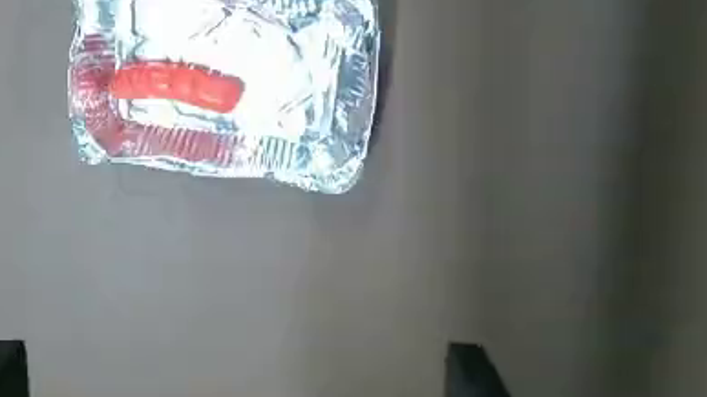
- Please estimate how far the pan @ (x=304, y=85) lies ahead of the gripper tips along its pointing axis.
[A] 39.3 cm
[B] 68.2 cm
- [A] 39.3 cm
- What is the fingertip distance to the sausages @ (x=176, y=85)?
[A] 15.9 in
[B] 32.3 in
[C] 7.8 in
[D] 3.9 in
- [A] 15.9 in
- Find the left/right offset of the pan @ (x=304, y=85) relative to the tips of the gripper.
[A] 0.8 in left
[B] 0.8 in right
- [B] 0.8 in right
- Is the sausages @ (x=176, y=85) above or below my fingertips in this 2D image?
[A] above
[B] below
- [A] above
